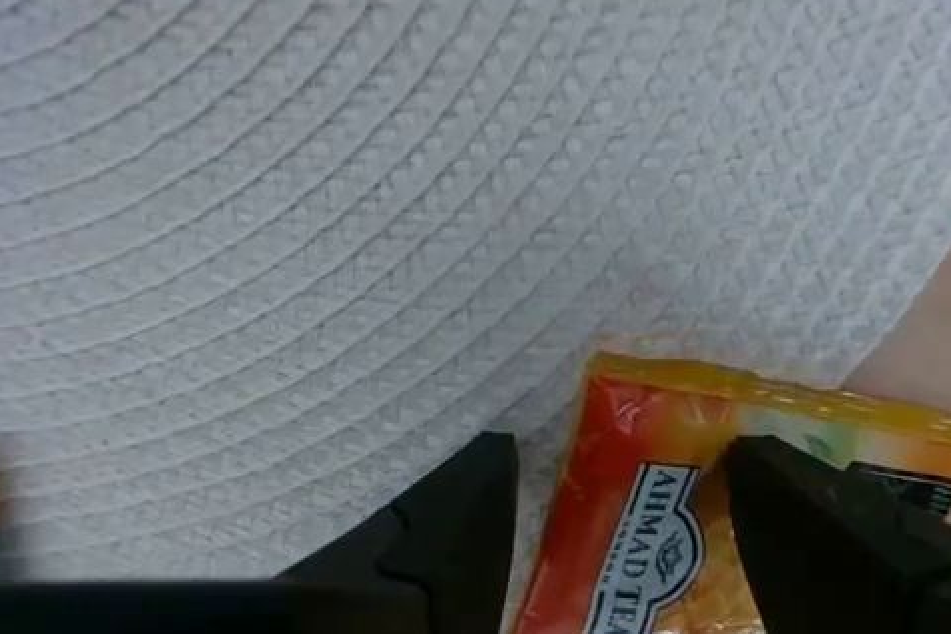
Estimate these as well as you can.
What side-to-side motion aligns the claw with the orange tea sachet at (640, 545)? That's 0.2 centimeters right.
